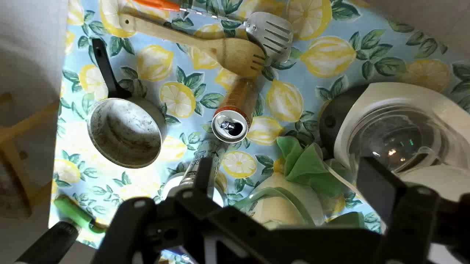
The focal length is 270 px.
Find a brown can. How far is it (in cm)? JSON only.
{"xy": [232, 119], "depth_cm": 38.8}
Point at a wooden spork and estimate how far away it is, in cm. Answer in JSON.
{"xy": [237, 53], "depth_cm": 48.7}
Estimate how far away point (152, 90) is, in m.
0.557
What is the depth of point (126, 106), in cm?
58.2
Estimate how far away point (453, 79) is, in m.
0.457
